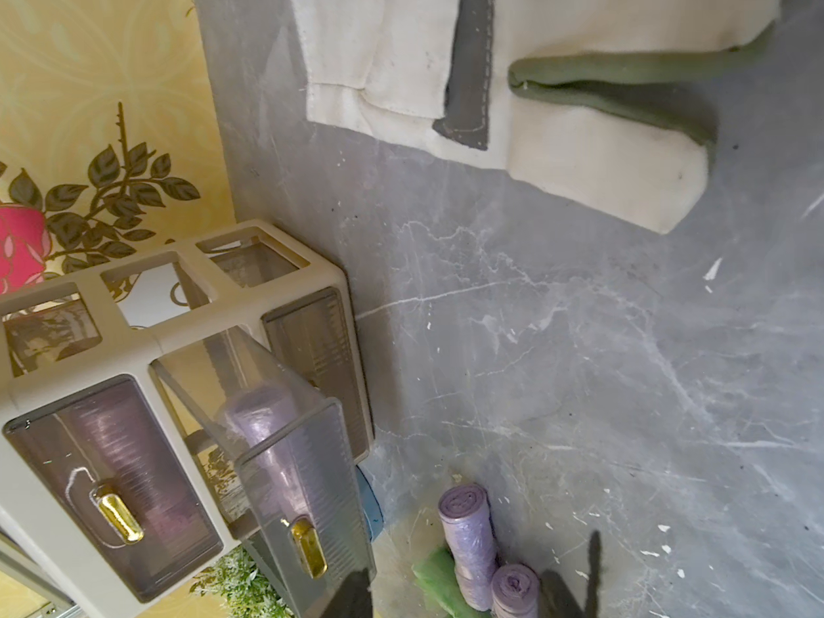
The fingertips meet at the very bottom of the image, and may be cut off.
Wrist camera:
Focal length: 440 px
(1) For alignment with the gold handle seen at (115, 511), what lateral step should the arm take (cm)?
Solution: 23.1 centimetres to the left
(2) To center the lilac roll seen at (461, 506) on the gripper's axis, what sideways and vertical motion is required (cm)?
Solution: 1.2 centimetres to the right, then 16.2 centimetres down
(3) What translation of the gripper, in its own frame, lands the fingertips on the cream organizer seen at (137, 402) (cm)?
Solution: 20.7 centimetres to the left, then 7.8 centimetres down, then 18.5 centimetres forward
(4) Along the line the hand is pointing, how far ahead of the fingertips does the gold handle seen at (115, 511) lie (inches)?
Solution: 6.4 inches
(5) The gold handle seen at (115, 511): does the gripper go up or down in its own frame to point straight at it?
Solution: down
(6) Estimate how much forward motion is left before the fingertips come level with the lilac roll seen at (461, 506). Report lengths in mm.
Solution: 183 millimetres
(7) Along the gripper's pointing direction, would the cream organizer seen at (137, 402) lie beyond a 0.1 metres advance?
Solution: yes
